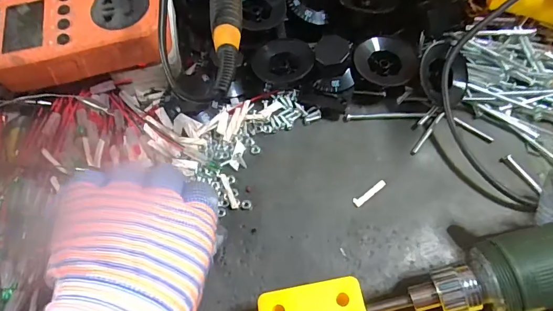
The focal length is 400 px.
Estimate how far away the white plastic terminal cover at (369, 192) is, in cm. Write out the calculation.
Edges: (353, 204), (385, 183)
True size ≈ 2.9 cm
Size in the image = √((385 - 353)² + (204 - 183)²) = 38 px
Distance = focal length · true size / size in the image = 400 · 2.9 / 38 = 30.5 cm
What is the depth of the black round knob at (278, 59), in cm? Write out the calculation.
Edges: (251, 61), (314, 61)
True size ≈ 5.1 cm
Size in the image = 314 - 251 = 63 px
Distance = focal length · true size / size in the image = 400 · 5.1 / 63 = 32.4 cm
